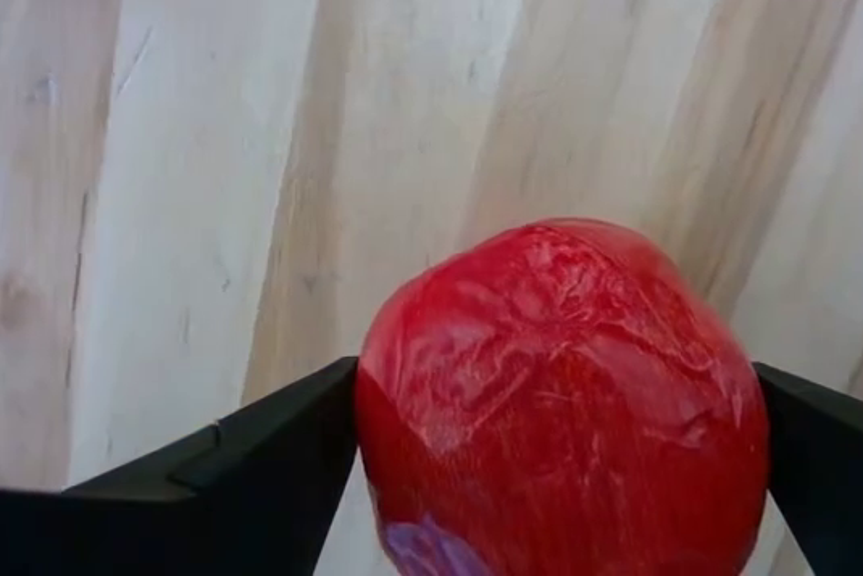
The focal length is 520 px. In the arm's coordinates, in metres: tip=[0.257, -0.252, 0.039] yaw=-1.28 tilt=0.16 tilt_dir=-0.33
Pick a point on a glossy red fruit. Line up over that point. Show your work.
Glossy red fruit: at (565, 383)
Where the gripper would land: (553, 381)
Error right in the image ≈ -0.005 m, ignoring height (the point only appears right of the landing spot because of the viewpoint)
Error up in the image ≈ 0.013 m
Image right, in the arm's axes = (cos(yaw), sin(yaw)) = (cos(-1.28), sin(-1.28)) = (0.287, -0.958)
Image up, in the arm's axes = (-sin(yaw), cos(yaw)) = (0.958, 0.287)
Move = error right · image right + error up · image up = -0.005 · (0.287, -0.958) + 0.013 · (0.958, 0.287) = (0.011, 0.009) m
Target = tip + move = (0.257, -0.252) + (0.011, 0.009) = (0.268, -0.243) m
Length of the move = √(0.011² + 0.009²) = 0.014 m
Lined up to begin with (within 0.02 m)? 0.014 < 0.02, so yes
